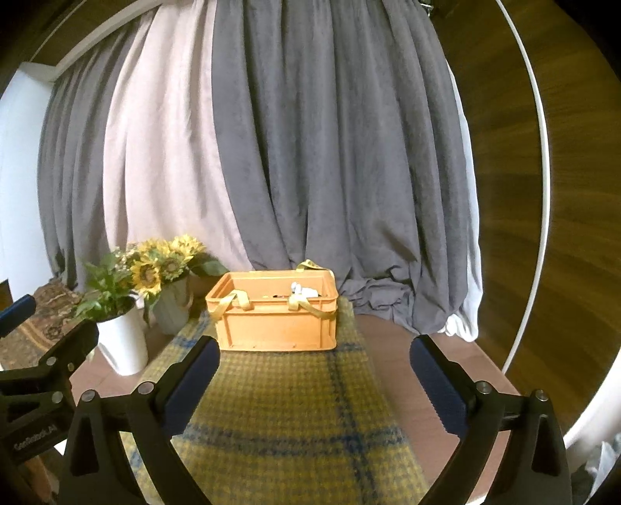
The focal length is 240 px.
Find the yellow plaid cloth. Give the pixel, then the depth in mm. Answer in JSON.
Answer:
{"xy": [287, 407], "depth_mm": 372}

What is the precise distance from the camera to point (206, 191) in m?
0.644

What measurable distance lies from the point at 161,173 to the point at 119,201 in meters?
0.205

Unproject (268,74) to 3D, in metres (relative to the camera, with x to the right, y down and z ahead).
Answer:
(-0.123, -0.520, 0.482)

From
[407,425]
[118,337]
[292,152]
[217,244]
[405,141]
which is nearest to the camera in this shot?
[407,425]

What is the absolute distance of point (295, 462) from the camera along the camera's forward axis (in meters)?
0.262

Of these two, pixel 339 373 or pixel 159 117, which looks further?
pixel 159 117

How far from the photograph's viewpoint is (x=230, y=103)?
1.746ft

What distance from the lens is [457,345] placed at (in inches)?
20.60

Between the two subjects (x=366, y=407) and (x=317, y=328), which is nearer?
(x=366, y=407)

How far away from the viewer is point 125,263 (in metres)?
0.451

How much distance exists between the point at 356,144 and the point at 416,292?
447 mm

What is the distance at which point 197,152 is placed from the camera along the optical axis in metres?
0.590

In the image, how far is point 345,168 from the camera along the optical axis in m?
0.625

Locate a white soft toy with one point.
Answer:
(305,289)

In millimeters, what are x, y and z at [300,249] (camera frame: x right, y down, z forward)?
(-38, -50, 692)

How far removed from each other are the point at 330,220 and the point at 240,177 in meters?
0.277

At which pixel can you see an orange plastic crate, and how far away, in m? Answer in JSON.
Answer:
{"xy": [273, 316], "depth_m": 0.506}

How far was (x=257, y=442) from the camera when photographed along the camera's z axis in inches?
11.61

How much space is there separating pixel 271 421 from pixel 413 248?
0.514 m
